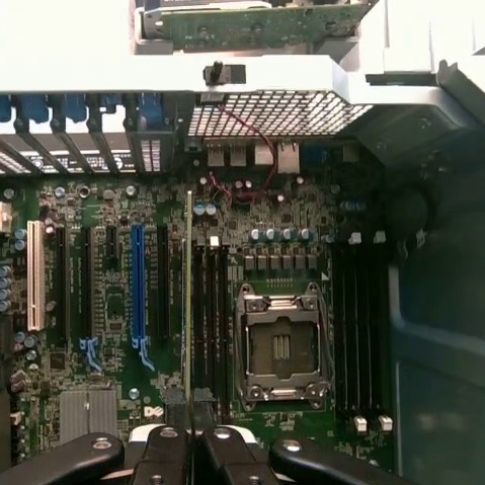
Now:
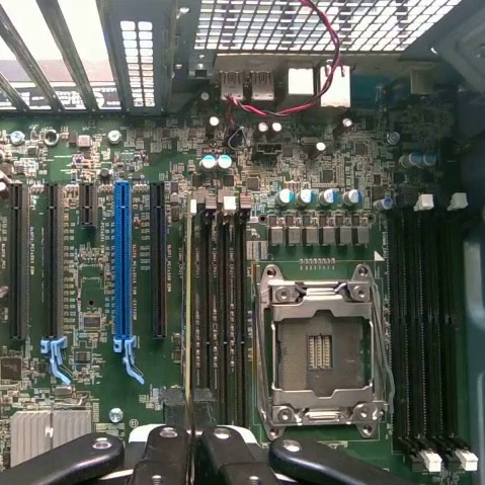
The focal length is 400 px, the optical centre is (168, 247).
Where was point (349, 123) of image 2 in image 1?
[301, 180]
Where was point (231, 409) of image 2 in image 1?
[217, 389]
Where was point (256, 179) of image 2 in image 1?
[234, 221]
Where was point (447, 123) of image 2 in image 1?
[375, 177]
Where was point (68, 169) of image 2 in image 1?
[97, 215]
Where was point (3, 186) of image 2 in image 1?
[51, 229]
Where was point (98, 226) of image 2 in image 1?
[120, 257]
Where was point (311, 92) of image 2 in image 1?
[271, 163]
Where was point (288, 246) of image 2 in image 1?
[258, 270]
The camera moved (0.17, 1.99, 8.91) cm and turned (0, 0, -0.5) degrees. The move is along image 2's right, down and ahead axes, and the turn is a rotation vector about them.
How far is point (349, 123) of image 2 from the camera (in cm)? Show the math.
In image 1: (301, 180)
Lens distortion: small
Without the rotation = (301, 180) rotated by (0, 0, 0.5) degrees = (302, 181)
Shift in y = 181 - 123 = 58 px
Pixels from centre = 181 - 247 = -66 px
Depth = (focal length · move down - pixels from centre · move ahead) / shift = (400 · 1.99 - (-66) · 8.91) / 58 = (796 - (-588.06)) / 58 = 1384.06 / 58 = 23.9 cm
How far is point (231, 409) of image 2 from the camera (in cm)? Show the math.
In image 1: (217, 389)
Lens distortion: small
Without the rotation = (217, 389) rotated by (0, 0, 0.5) degrees = (216, 389)
Shift in y = 389 - 409 = -20 px
Pixels from centre = 389 - 247 = 142 px
Depth = (focal length · move down - pixels from centre · move ahead) / shift = (400 · 1.99 - 142 · 8.91) / (-20) = (796 - 1265.22) / (-20) = -469.22 / (-20) = 23.5 cm
